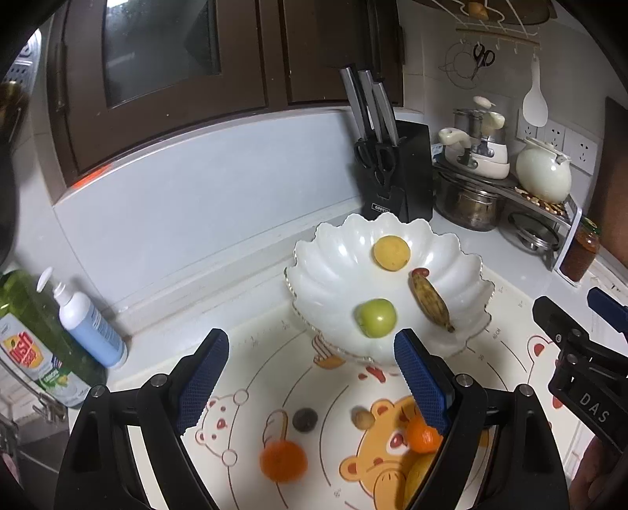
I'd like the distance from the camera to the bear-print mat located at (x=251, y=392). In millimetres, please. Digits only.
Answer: 253
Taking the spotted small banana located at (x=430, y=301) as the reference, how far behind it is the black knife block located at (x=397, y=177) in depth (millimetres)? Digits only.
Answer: 71
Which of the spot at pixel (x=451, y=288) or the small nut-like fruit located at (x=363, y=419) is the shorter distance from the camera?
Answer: small nut-like fruit located at (x=363, y=419)
